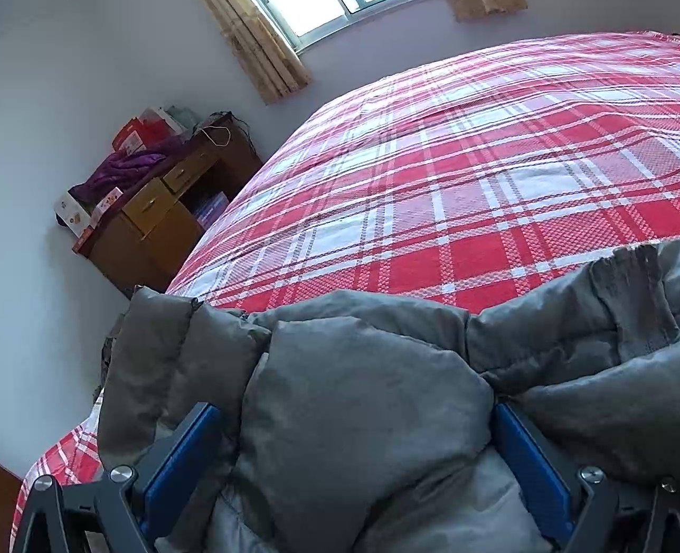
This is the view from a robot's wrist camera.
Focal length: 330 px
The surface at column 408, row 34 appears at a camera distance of 132 centimeters.
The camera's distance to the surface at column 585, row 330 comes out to 8 centimeters.
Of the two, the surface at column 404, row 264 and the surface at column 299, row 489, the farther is the surface at column 404, row 264.
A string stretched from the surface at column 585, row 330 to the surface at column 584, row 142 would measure 18 centimeters.
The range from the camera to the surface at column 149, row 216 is 122 centimeters.
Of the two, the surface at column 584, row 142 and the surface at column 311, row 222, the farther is the surface at column 311, row 222.
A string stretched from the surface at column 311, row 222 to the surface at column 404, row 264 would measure 13 centimeters.
